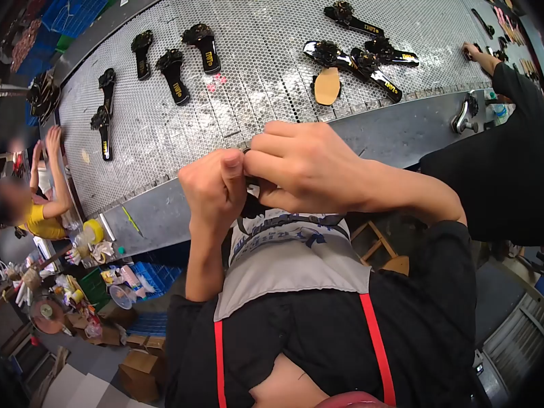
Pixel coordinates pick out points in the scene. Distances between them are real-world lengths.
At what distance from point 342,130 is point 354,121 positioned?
5.7 cm

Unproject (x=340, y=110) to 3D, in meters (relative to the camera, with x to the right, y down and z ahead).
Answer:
(0.245, -0.323, 0.653)

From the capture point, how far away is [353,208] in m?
0.204

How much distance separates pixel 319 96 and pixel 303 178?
1.780ft

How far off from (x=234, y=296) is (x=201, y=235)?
0.298 feet

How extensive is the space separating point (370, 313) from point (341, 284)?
4.9 centimetres

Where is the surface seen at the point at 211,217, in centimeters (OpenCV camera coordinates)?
(-6.9, 1.5, 23.0)

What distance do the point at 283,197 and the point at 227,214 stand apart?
64 millimetres

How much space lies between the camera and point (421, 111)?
595mm

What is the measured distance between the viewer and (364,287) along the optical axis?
0.205 meters

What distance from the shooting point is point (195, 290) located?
1.076 feet

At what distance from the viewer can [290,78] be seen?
2.074ft

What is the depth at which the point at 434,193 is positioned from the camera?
238 mm

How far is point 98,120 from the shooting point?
589 mm

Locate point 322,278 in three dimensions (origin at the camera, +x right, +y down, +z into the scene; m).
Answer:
(0.057, 0.084, 0.219)

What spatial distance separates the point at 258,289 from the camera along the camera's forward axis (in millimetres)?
220

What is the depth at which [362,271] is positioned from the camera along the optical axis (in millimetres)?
234

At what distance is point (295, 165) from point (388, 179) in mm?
119
